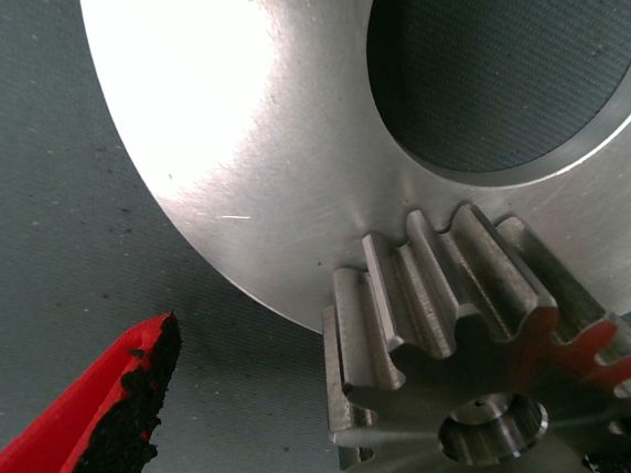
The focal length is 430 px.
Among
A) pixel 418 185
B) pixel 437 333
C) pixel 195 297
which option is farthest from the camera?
pixel 195 297

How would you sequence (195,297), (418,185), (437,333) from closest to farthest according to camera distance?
1. (437,333)
2. (418,185)
3. (195,297)

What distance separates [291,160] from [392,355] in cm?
3.7

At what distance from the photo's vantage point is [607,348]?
0.203 feet

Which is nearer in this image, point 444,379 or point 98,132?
point 444,379

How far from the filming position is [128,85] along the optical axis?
0.235 ft

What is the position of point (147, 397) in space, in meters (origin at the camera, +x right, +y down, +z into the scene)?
(-0.031, 0.030, 0.079)

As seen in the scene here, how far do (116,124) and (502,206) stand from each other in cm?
7.5

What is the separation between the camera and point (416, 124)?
3.27 inches

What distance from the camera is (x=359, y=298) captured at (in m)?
0.08

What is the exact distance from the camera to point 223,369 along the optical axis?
0.384 ft

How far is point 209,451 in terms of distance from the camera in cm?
13.6

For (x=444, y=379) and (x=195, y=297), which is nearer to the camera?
(x=444, y=379)

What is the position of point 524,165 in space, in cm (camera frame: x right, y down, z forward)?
(4.3, -1.5, 8.8)

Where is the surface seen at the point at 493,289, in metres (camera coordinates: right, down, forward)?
(0.028, 0.008, 0.066)

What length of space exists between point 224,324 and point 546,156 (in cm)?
8.3

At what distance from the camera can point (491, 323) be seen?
62 mm

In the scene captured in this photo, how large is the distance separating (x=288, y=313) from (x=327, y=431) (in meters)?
0.06

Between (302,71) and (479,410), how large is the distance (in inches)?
2.55

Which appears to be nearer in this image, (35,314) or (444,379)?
(444,379)

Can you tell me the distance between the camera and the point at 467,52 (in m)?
0.08

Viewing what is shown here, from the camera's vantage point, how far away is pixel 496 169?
89 millimetres

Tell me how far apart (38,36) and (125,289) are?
0.05 m
